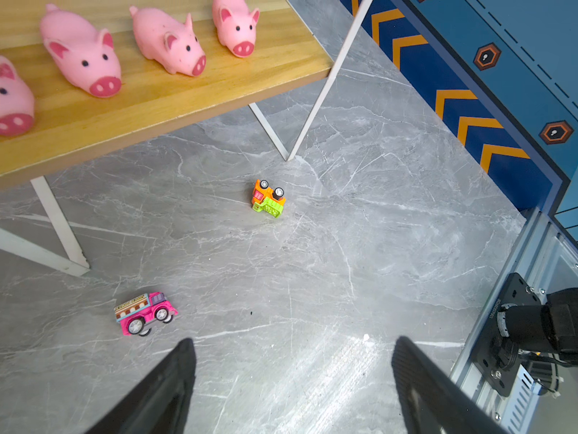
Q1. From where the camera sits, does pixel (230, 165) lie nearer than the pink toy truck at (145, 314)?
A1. Nope.

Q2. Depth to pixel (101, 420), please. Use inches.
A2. 2.5 in.

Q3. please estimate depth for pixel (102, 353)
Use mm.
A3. 246 mm.

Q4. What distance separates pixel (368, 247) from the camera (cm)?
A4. 37.4 cm.

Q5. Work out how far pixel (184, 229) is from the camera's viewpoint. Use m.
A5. 0.306 m.

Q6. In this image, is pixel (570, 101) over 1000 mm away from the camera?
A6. Nope.

